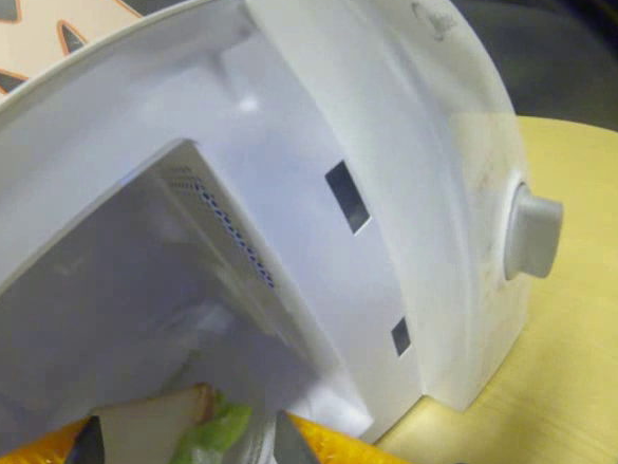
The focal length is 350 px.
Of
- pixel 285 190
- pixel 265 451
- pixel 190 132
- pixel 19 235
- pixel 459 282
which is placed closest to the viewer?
pixel 19 235

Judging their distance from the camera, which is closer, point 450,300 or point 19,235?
point 19,235

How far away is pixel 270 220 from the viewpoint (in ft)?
0.29

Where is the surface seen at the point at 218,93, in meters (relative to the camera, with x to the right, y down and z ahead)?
(-0.017, -0.036, 0.070)

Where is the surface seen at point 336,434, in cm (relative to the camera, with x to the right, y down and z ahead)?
(1.8, 8.6, 11.2)

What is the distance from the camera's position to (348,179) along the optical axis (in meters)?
0.10

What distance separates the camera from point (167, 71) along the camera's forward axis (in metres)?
0.06

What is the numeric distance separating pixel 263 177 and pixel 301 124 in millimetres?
20

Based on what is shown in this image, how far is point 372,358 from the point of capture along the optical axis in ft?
0.46

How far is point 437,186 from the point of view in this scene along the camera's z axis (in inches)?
3.77

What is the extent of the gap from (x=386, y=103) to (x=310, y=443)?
126 mm

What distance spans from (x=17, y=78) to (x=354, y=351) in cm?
50.9

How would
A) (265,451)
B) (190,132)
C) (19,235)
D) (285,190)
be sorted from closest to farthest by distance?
(19,235)
(190,132)
(285,190)
(265,451)

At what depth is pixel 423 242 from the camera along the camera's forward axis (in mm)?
111

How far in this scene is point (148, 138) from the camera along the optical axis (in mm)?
62

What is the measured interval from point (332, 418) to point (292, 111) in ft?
0.58

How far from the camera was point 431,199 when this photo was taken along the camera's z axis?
0.326 ft

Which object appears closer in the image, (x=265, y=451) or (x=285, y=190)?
(x=285, y=190)

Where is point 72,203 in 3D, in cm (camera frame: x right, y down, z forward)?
(-4.4, -0.8, 5.4)

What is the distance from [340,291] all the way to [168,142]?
77 mm

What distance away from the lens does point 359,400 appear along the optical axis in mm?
151

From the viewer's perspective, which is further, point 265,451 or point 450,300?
point 265,451

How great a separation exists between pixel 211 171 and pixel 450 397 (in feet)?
0.65
